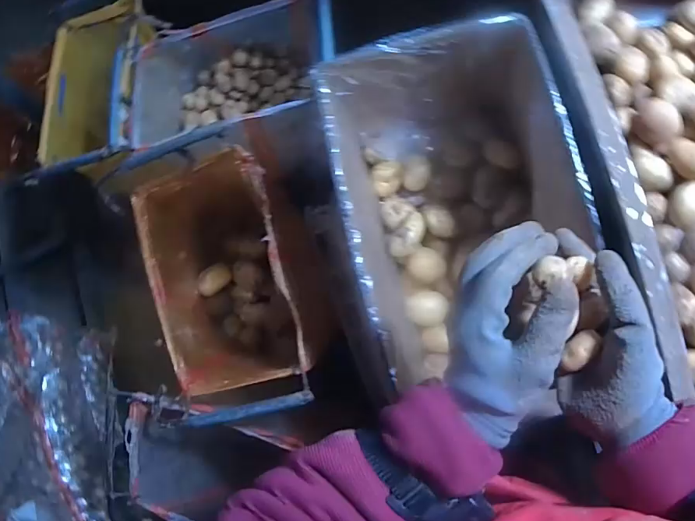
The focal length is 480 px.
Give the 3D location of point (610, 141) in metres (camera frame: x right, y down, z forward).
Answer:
(0.244, -0.111, 0.391)

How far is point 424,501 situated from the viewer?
0.314 metres

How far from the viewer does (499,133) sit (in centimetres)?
63.8

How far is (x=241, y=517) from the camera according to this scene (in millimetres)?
312

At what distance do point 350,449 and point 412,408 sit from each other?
0.194 ft

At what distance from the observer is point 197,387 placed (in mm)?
585

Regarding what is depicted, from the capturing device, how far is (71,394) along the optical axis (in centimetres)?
93.5

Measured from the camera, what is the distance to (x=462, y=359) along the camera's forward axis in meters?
0.315

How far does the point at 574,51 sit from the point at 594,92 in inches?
1.99

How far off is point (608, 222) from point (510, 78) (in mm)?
235

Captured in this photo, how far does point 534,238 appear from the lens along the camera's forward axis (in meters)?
0.311

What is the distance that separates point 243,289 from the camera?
0.934 m

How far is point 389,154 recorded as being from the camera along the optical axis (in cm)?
67.6

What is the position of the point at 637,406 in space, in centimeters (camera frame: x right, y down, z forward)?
(19.1, 10.6, 27.3)

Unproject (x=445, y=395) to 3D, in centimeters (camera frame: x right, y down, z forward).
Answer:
(6.3, 9.2, 31.3)

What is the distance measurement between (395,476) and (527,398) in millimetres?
109
